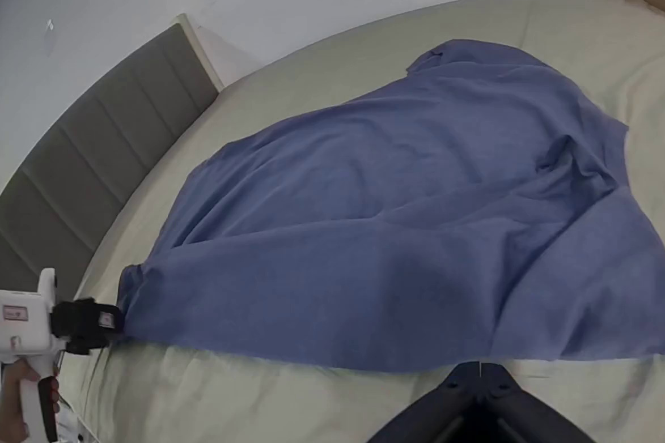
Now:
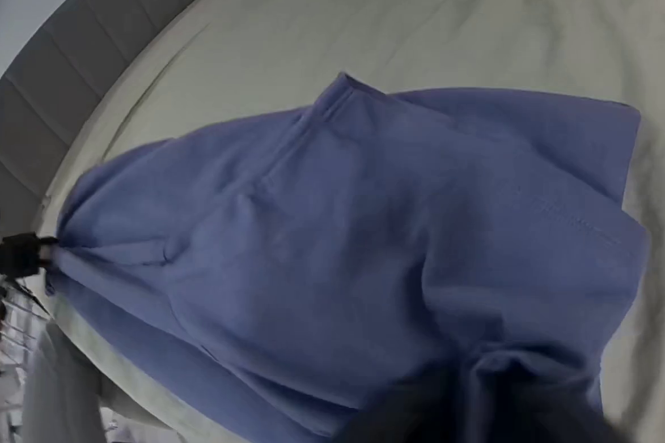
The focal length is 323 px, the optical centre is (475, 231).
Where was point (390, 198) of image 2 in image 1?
hidden
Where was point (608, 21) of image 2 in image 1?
[649, 148]
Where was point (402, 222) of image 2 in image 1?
hidden
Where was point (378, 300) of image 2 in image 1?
out of view
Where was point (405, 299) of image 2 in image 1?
out of view
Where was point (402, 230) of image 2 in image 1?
hidden
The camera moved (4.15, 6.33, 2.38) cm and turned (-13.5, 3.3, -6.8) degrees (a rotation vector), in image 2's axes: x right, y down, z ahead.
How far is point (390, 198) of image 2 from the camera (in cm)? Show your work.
Match in image 1: hidden, so can't triangulate
Depth by eye ≈ 15.4 cm
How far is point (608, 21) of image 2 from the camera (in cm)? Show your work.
Match in image 1: (649, 148)
Lens distortion: too large to triangulate
Depth by eye ≈ 22.5 cm
